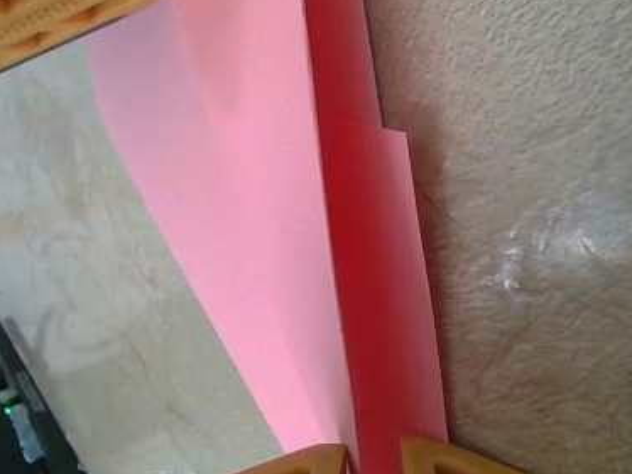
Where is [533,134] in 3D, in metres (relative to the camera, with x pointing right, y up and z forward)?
(0.021, 0.010, 0.062)

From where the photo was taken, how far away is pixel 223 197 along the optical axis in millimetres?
118

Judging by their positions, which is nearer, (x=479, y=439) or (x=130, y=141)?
(x=479, y=439)

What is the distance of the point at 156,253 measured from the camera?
6.43 inches

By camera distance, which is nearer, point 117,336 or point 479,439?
point 479,439

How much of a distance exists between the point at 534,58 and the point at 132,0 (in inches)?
2.54

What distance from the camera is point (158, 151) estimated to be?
0.140 metres

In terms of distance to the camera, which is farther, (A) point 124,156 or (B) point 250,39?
(A) point 124,156

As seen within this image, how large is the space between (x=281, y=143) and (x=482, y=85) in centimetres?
3.3

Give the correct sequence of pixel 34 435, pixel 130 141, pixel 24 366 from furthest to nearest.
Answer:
pixel 24 366 → pixel 34 435 → pixel 130 141

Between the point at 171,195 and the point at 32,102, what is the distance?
0.352 feet

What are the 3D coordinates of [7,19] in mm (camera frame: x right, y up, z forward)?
(-36, 26, 81)

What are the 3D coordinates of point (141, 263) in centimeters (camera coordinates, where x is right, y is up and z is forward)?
(-4.5, -0.7, 17.6)

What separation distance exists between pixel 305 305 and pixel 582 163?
2.08 inches

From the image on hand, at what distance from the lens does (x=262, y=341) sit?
124 mm

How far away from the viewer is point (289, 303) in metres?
0.107

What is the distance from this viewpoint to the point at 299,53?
0.080 m

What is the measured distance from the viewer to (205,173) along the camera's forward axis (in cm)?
12.2

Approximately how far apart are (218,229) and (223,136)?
2.2 centimetres

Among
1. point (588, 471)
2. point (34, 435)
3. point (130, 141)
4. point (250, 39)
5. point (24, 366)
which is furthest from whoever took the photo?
point (24, 366)

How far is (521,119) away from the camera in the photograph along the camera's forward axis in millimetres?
63

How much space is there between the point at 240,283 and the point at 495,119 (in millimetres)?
69

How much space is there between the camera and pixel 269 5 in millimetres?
82
